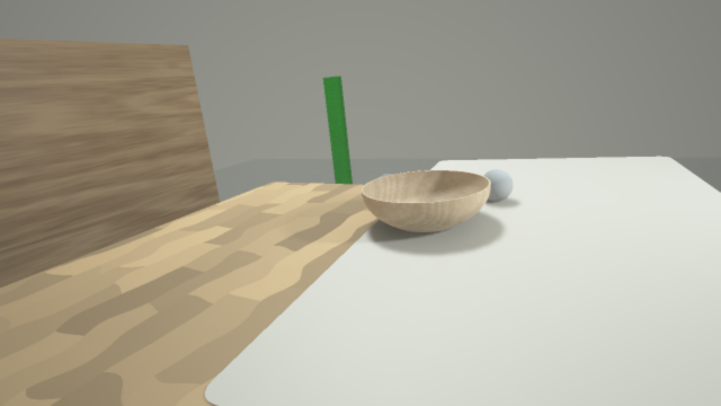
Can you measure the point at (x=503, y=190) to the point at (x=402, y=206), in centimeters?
16.2
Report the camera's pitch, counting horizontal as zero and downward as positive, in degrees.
16
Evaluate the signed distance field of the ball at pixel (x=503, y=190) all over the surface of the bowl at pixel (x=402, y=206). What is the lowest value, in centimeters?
2.3
